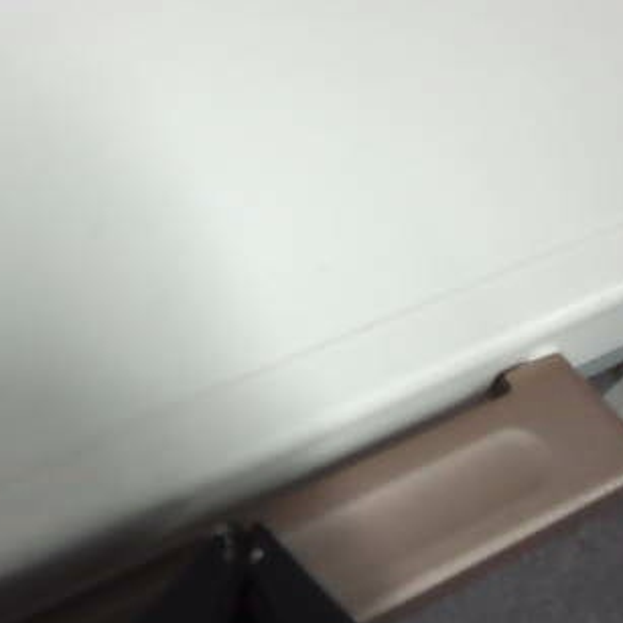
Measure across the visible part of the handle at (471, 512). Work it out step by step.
Physical span ≈ 2.3 cm
Opposite edges: (426, 430), (496, 557)
Span in the image = √((496 - 426)² + (557 - 430)²) = 145 px
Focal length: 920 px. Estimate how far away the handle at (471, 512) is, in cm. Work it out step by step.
Distance = focal length × physical span / span in the image = 920 × 2.3 / 145 = 14.6 cm
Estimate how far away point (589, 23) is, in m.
0.20
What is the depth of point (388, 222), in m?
0.16
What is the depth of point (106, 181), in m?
0.16
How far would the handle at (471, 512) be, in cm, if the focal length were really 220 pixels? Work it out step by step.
Distance = focal length × physical span / span in the image = 220 × 2.3 / 145 = 3.5 cm
